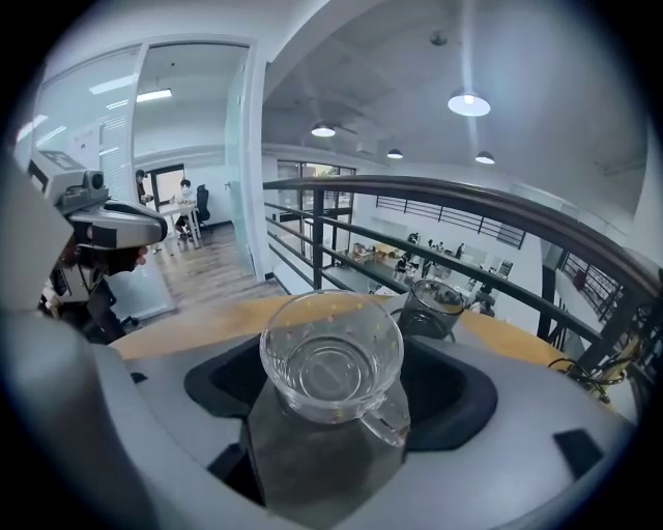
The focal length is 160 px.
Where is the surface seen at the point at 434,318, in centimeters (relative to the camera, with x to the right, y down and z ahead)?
(9.5, 5.3, 12.4)

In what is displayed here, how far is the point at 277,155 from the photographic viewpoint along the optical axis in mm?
3834

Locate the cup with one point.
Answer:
(332,358)

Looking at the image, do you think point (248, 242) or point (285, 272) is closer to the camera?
point (248, 242)

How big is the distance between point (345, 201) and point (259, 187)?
18.556 feet

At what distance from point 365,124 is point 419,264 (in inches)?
214.58

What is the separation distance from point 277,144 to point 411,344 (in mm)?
4649

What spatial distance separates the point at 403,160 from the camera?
5081 mm

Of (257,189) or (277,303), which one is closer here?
(277,303)

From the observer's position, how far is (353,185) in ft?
2.043

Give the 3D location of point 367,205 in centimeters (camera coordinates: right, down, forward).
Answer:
(165.7, -255.2, 686.8)

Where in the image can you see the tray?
(312, 467)

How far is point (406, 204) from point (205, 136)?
22.760ft

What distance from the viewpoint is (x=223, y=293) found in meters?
1.502

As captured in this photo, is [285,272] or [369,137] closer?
[285,272]

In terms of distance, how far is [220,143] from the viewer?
2.898m

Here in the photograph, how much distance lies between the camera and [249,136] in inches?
39.46

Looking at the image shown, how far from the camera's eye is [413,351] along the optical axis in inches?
2.64

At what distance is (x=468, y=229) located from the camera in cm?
430.0
